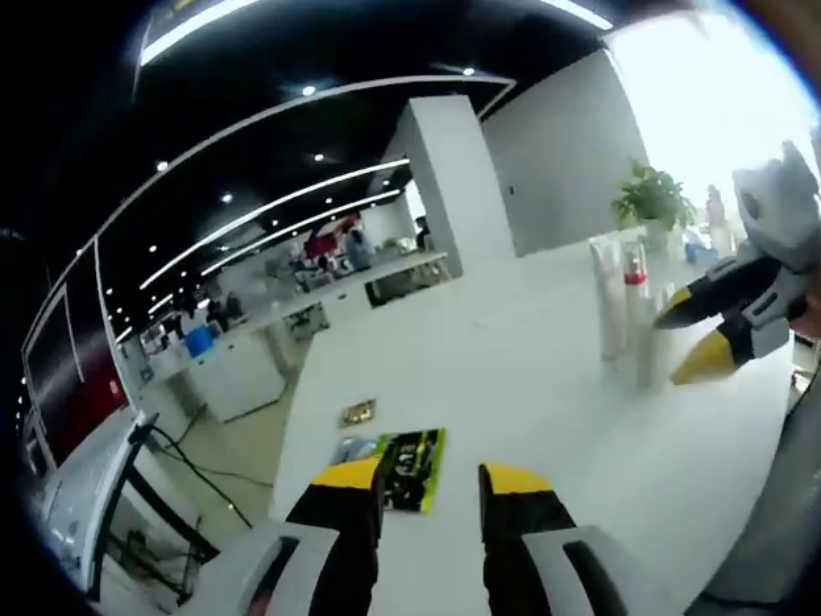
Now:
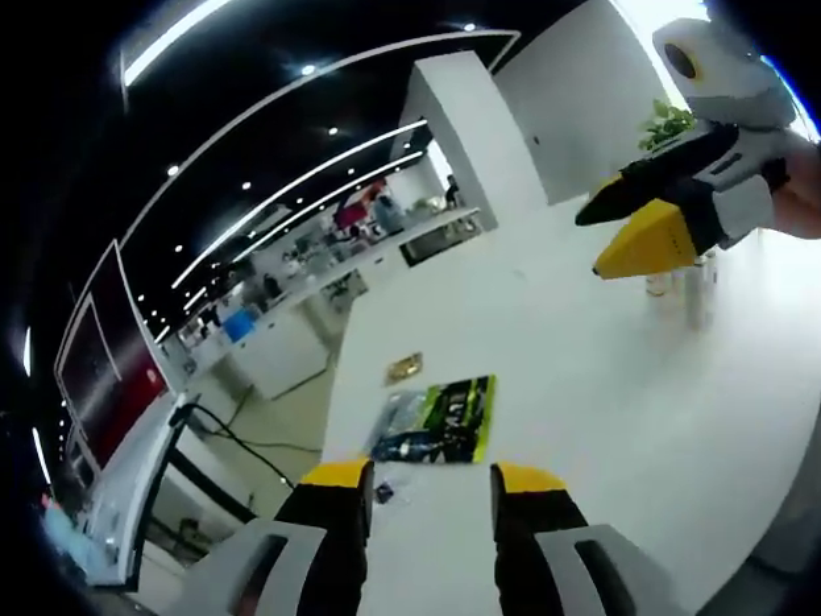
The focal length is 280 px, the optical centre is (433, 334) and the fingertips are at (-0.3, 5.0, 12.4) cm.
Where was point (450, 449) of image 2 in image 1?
[398, 498]
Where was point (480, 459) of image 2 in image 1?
[427, 509]
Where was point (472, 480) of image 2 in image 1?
[420, 528]
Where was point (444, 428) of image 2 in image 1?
[394, 476]
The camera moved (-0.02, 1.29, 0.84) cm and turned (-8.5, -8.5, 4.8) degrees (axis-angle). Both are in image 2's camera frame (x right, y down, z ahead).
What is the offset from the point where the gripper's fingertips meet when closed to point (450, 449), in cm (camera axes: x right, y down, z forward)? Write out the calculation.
In image 1: (398, 498)
Lens distortion: too large to triangulate
Depth ≈ 26.7 cm
Right of the camera ≈ 1.7 cm
Down from the camera ≈ 11.7 cm
Offset = (right, down, depth) - fingertips = (1.7, 11.7, 26.7) - (-0.3, 5.0, 12.4) = (2.0, 6.7, 14.3) cm
Would the fingertips close on that exact spot? no
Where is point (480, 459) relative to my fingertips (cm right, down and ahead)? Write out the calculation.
In image 1: (427, 509)
Lens distortion: too large to triangulate
Depth ≈ 24.2 cm
Right of the camera ≈ 4.4 cm
Down from the camera ≈ 11.7 cm
Offset = (right, down, depth) - fingertips = (4.4, 11.7, 24.2) - (-0.3, 5.0, 12.4) = (4.7, 6.7, 11.8) cm
Would the fingertips close on that exact spot? no
